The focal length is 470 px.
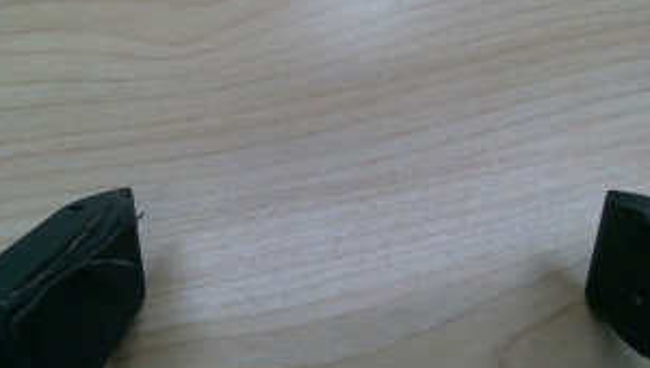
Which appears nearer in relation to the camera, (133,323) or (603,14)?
(133,323)

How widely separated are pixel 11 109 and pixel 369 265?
97 millimetres

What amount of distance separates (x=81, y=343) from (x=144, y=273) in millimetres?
29

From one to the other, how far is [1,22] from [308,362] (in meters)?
0.124

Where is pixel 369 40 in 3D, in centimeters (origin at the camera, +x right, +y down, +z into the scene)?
(1.2, -3.9, 12.8)

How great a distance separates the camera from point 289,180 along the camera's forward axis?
0.354 ft

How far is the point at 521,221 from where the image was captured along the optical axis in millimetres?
104

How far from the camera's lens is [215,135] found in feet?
0.371

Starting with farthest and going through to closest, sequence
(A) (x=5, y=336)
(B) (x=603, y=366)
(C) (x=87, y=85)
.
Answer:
(C) (x=87, y=85), (B) (x=603, y=366), (A) (x=5, y=336)

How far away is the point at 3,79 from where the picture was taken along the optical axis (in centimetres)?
12.0

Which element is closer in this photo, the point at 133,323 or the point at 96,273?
the point at 96,273

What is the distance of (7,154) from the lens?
4.33 inches

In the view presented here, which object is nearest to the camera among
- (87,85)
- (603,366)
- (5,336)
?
(5,336)

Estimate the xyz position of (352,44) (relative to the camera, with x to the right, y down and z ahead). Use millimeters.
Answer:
(7, -37, 127)

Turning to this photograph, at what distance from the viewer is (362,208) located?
0.105 meters

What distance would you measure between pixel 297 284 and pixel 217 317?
1.8cm

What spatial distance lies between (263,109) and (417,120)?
0.038 metres

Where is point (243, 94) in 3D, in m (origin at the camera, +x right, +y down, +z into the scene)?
(-0.021, -0.023, 0.119)

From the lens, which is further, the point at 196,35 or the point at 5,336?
the point at 196,35

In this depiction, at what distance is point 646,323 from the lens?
6.9 centimetres

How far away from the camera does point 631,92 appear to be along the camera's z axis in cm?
12.1

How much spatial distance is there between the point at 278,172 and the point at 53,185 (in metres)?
0.052

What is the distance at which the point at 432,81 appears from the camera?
122 mm
